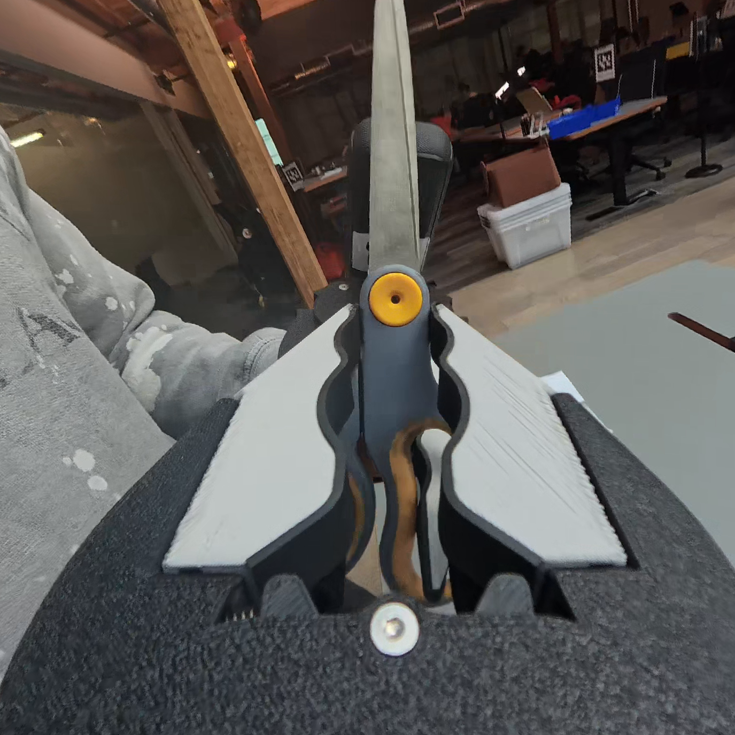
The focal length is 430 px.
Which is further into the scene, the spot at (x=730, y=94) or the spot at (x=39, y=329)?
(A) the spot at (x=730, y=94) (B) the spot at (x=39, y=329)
A
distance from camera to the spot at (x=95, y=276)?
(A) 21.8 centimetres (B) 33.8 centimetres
B
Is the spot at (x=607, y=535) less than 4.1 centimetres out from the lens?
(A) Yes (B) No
B
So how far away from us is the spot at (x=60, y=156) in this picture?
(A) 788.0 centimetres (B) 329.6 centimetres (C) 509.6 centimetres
B
